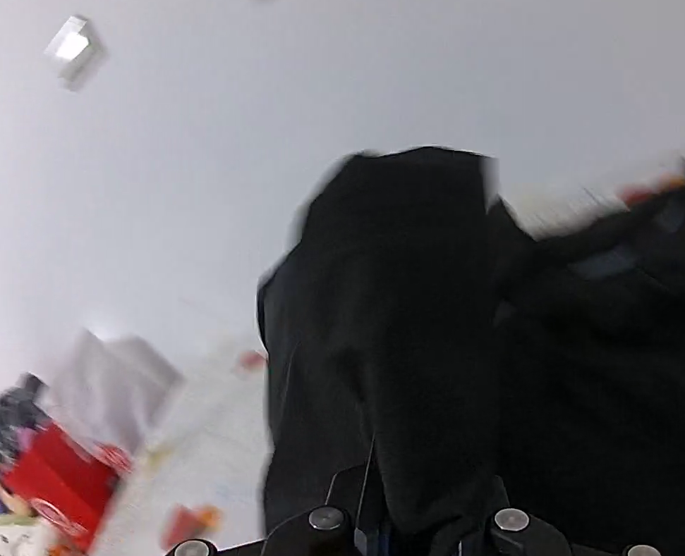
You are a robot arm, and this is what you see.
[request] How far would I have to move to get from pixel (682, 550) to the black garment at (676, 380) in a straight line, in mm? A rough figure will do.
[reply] 84
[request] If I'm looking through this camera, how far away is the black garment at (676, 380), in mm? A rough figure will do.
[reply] 152
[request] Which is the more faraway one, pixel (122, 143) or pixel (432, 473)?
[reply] pixel (122, 143)
